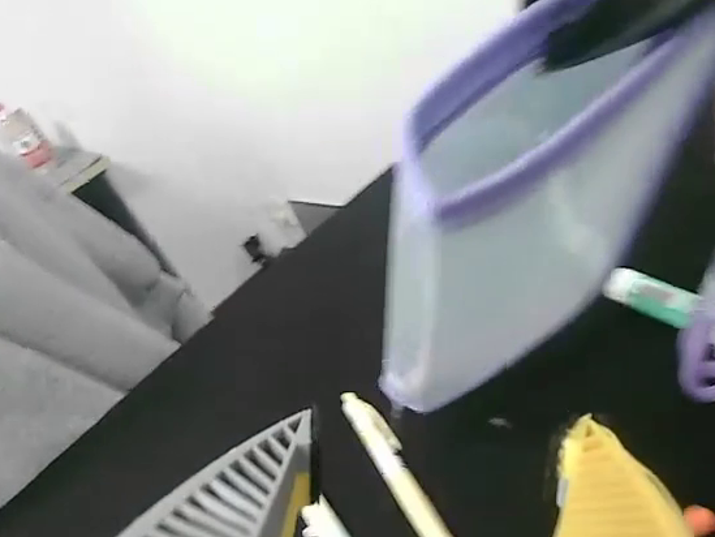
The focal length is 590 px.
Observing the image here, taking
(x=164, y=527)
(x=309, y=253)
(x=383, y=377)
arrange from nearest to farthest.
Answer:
1. (x=164, y=527)
2. (x=383, y=377)
3. (x=309, y=253)

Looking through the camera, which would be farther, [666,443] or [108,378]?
[108,378]

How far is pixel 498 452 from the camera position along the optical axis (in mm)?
312

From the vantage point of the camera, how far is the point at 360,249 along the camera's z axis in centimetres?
50.3

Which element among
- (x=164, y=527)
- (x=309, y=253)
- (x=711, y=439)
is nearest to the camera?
(x=164, y=527)

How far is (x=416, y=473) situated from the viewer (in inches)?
12.73

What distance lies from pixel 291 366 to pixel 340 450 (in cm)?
9.3

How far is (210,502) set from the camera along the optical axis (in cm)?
8.8

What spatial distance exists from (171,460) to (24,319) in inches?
6.30

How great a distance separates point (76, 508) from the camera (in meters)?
0.421

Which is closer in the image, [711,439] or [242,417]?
[711,439]

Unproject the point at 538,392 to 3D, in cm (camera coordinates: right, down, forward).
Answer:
(9.9, 6.8, 32.8)

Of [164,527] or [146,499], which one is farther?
[146,499]

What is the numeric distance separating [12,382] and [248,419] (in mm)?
189

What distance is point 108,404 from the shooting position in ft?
1.638

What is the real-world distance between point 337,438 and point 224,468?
0.277m

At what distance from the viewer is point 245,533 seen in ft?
0.276

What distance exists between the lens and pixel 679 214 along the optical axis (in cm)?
38.1

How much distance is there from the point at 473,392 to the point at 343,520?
10.1cm

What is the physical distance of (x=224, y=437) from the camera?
0.408 m

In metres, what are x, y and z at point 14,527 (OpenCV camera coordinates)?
(-0.252, 0.190, 0.434)

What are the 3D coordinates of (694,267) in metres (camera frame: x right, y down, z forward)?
(0.194, 0.000, 0.346)

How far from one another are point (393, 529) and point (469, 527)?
3.9 cm
